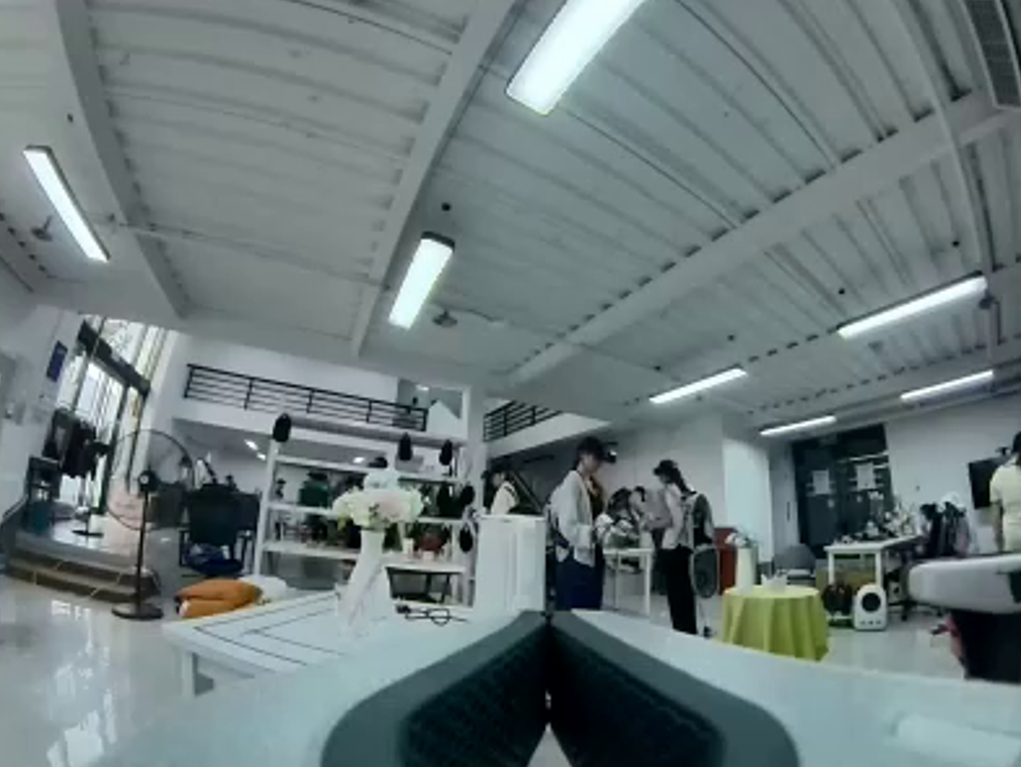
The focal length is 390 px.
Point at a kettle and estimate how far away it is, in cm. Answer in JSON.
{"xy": [507, 562], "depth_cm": 70.4}
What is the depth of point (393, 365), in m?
4.34
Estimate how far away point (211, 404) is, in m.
4.35
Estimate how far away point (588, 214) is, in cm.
233.1
